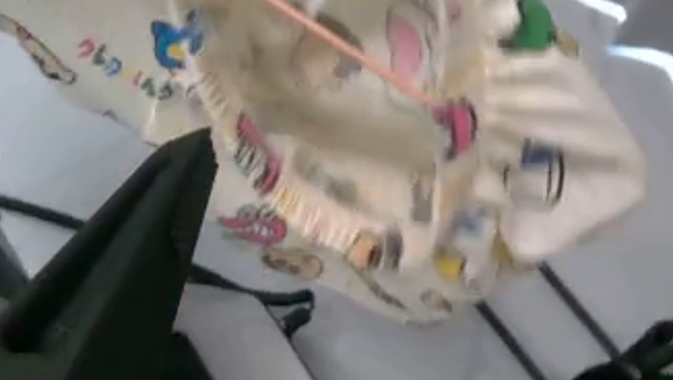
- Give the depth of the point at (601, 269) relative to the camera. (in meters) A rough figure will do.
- 1.21 meters
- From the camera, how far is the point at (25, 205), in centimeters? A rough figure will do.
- 118 centimeters
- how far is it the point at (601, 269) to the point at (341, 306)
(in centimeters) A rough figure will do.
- 49 centimeters
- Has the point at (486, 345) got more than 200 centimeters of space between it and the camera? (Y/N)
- N
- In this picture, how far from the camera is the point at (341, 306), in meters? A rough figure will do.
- 1.15 meters
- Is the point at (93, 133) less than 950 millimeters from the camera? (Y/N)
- N
